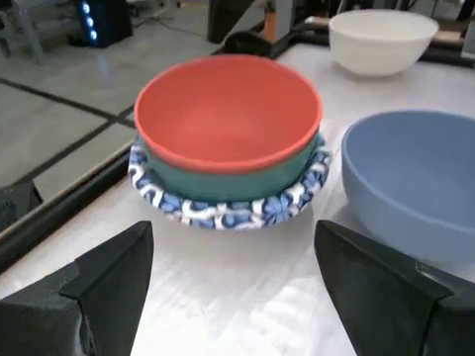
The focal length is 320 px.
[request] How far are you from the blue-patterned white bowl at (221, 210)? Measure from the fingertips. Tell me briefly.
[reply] Distance is 140 millimetres.
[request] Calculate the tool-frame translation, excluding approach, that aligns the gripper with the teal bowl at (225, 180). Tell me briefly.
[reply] Shift 5 millimetres right and 26 millimetres down.
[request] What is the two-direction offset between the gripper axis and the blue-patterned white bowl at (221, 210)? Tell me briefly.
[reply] It's 3 millimetres right and 51 millimetres down.
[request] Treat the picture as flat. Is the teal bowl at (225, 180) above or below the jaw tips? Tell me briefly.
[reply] In the picture, the teal bowl at (225, 180) is above the jaw tips.
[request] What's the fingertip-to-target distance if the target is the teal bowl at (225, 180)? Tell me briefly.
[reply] 132 millimetres, roughly.
